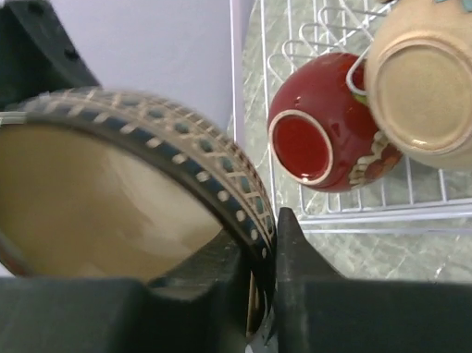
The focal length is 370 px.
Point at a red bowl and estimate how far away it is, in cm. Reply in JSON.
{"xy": [328, 140], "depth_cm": 24.9}
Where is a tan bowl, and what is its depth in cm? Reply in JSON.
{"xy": [467, 62], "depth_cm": 15.2}
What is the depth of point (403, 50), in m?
0.171
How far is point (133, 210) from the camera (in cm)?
15.5
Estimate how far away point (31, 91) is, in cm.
20.0
